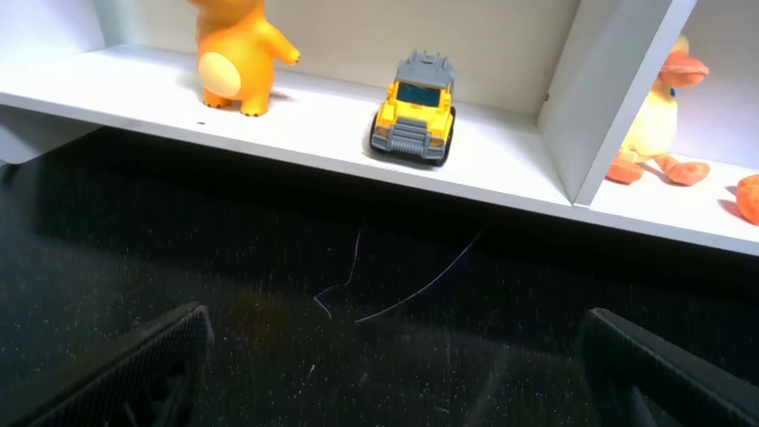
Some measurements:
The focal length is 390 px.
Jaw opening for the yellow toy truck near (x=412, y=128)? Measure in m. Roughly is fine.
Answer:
0.05
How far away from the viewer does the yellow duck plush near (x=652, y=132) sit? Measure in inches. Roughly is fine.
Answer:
13
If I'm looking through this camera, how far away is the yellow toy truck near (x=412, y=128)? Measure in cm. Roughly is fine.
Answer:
28
